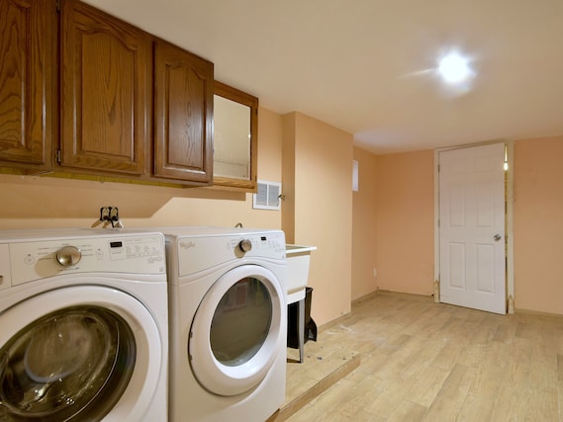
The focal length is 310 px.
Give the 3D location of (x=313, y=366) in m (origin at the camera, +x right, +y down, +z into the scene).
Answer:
(0.22, 1.08, 2.17)

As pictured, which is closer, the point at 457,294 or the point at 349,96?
the point at 349,96

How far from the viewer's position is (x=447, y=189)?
402 cm

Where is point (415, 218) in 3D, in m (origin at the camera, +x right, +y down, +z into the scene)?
(1.88, 0.11, 4.32)

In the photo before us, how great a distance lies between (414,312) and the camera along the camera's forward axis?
365 cm

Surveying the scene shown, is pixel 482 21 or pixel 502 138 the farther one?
pixel 502 138

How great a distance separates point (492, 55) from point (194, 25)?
5.51ft

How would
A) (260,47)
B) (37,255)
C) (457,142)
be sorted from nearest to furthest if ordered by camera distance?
(37,255), (260,47), (457,142)

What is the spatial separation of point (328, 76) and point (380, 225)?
9.91 ft

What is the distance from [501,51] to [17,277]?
240 centimetres

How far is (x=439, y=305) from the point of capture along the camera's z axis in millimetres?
3925

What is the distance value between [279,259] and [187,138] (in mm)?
888

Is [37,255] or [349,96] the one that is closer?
[37,255]

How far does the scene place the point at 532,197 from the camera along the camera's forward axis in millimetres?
3524

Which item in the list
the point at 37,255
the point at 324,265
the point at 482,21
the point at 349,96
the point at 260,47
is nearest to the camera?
the point at 37,255

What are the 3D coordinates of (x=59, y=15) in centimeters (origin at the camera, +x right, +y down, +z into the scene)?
(-94, -83, 137)

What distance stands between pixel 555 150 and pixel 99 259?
446 centimetres

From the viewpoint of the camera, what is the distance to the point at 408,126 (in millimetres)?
3224

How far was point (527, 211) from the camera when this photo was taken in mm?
3551

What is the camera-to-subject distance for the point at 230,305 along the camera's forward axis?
4.85 feet

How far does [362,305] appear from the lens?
3950 mm

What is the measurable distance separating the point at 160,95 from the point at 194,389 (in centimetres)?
145

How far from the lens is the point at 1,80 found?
123 centimetres
